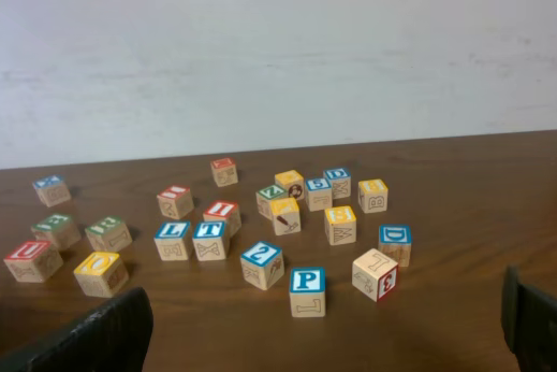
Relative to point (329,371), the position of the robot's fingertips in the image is higher.
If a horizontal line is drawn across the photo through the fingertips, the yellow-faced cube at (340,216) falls above it.
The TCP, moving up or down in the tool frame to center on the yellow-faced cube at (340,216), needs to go 4 inches down.
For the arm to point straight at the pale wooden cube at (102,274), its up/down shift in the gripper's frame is 5 inches down.
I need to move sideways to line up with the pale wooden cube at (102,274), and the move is 8 inches to the left.
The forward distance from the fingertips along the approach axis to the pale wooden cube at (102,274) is 7 inches.
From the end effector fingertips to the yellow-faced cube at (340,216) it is 11 inches.
